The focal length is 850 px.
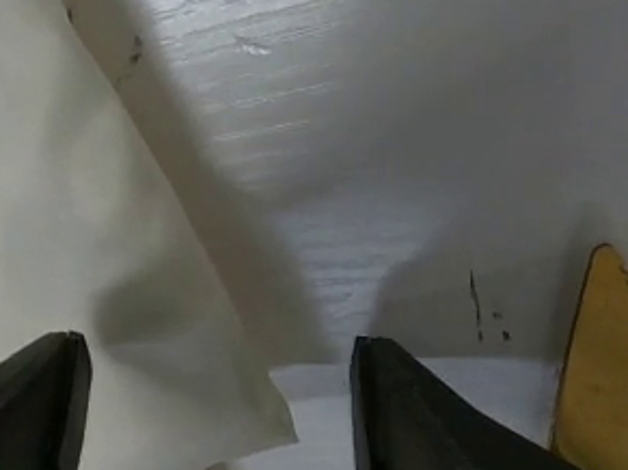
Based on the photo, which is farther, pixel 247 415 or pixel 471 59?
pixel 247 415

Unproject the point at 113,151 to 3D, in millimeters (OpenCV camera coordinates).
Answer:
(-36, -15, 151)

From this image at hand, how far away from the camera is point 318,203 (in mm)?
145

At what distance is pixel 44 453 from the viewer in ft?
0.41

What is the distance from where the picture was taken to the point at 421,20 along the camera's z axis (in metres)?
0.12

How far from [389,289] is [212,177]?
0.04m

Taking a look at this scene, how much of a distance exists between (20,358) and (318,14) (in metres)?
0.07

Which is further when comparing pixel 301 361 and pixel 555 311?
pixel 301 361

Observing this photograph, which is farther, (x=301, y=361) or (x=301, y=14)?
(x=301, y=361)

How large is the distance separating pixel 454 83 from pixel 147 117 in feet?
0.17

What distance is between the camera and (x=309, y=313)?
0.16m

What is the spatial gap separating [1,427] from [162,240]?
0.05m

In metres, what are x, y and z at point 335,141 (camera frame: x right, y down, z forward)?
(0.003, -0.015, 0.138)

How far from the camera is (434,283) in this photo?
14.5 centimetres

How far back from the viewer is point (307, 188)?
14.4 centimetres

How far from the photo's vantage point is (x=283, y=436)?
155mm

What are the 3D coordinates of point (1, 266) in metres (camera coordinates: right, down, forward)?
(-0.065, 0.007, 0.173)

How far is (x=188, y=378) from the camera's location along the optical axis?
0.15 m

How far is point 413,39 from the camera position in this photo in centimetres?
12.7
